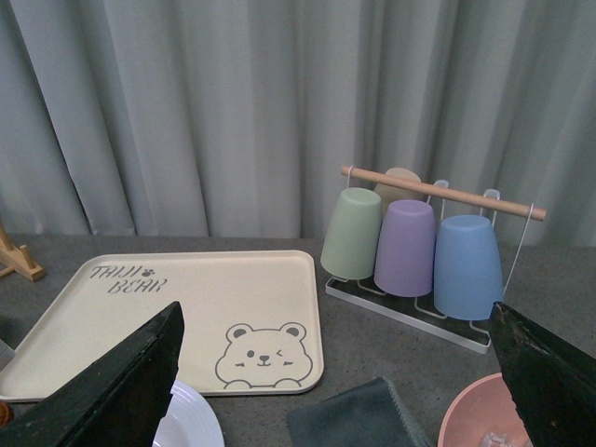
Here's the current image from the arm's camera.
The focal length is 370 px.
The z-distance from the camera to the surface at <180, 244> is 69.0 cm.
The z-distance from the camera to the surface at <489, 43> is 54.3 cm.
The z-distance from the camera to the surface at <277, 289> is 57.2 cm.
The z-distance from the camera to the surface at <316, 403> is 40.2 cm.
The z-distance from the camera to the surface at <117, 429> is 7.1 cm.
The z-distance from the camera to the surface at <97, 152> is 61.7 cm.
